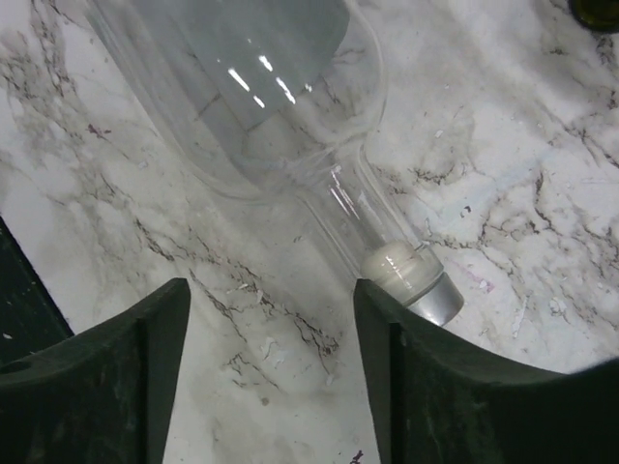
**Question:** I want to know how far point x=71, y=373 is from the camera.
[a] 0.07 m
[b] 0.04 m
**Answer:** [a]

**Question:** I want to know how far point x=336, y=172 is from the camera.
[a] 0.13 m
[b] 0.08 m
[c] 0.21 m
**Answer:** [c]

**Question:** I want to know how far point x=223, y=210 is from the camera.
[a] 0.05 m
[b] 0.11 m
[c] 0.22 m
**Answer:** [c]

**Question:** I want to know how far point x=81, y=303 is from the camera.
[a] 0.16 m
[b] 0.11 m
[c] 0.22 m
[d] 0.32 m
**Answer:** [c]

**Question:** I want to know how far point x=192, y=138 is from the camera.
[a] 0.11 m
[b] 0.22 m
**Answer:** [b]

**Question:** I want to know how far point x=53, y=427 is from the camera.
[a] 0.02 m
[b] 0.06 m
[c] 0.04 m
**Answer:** [b]

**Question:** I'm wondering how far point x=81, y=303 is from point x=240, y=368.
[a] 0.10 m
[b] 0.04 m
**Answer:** [a]

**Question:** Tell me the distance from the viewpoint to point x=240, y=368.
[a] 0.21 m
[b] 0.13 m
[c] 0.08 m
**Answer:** [a]

